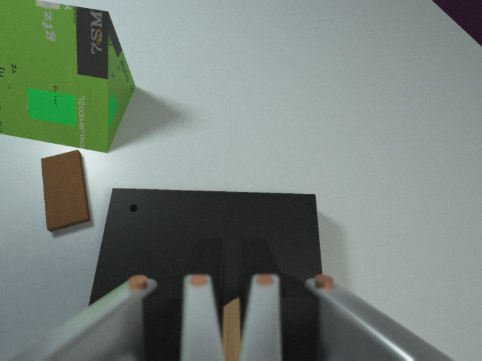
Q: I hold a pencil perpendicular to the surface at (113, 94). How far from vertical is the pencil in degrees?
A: 90
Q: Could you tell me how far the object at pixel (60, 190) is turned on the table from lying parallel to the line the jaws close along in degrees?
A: 72
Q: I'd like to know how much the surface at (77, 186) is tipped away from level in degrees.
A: 0
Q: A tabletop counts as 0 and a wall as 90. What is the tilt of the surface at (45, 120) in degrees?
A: 47
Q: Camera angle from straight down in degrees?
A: 26
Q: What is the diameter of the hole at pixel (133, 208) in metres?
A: 0.006
